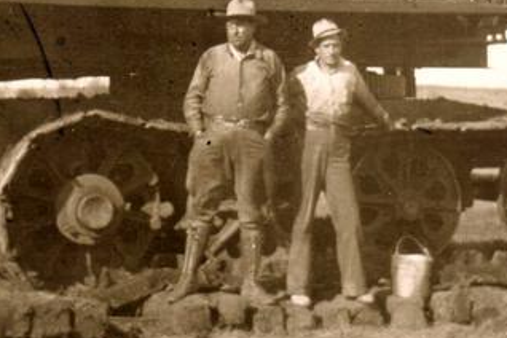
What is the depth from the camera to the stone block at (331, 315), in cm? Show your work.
Edge pixels: (313, 313), (351, 313)
Real span across the line of sight ≈ 25.3 cm
Span in the image = 351 - 313 = 38 px
Focal length ≈ 1220 px
Distance = focal length · real span / span in the image = 1220 · 25.3 / 38 = 812.3 cm
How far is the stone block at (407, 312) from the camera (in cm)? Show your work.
Edge pixels: (386, 312), (426, 313)
Real span across the line of sight ≈ 27.3 cm
Span in the image = √((426 - 386)² + (313 - 312)²) = 40 px
Distance = focal length · real span / span in the image = 1220 · 27.3 / 40 = 832.6 cm
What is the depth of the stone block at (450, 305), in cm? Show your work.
Edge pixels: (429, 305), (472, 305)
Real span across the line of sight ≈ 29.6 cm
Span in the image = 472 - 429 = 43 px
Distance = focal length · real span / span in the image = 1220 · 29.6 / 43 = 839.8 cm
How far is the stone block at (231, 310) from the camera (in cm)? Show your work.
Edge pixels: (215, 309), (251, 309)
Real span across the line of sight ≈ 23.9 cm
Span in the image = 251 - 215 = 36 px
Distance = focal length · real span / span in the image = 1220 · 23.9 / 36 = 809.9 cm
